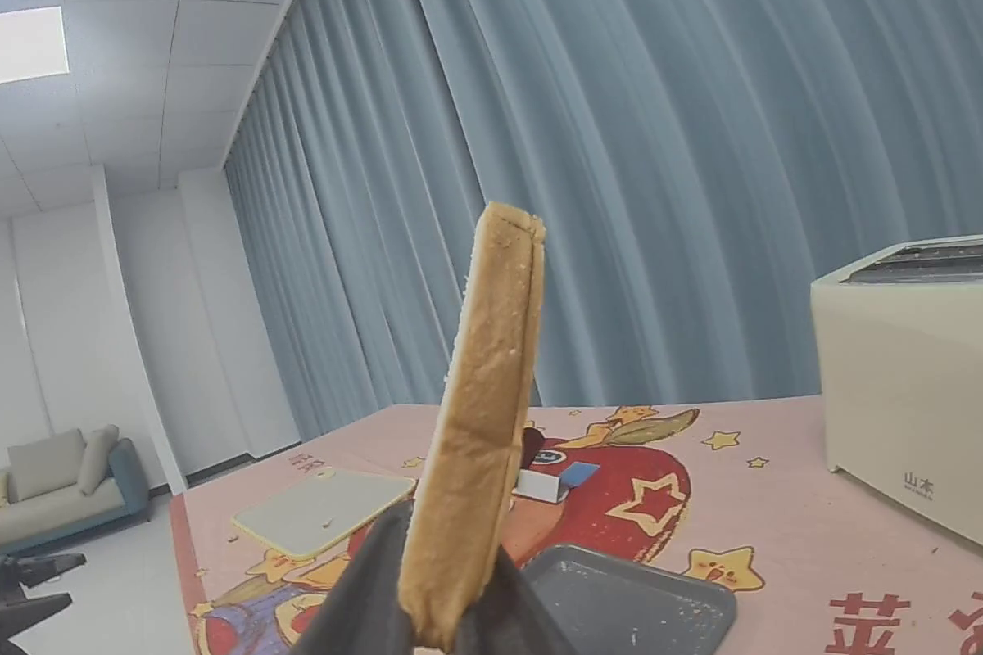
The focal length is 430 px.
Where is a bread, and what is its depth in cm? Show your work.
Pixel: (472, 464)
Edges: (438, 419), (521, 438)
Size in pixels = sqrt((521 - 438)^2 + (438 - 419)^2) = 85 px
Real size ≈ 1.4 cm
Distance from the camera = focal length * real size / size in pixels = 430 * 1.4 / 85 = 7.1 cm
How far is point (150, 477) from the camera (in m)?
2.915
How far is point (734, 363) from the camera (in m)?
0.849
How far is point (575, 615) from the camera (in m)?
0.230
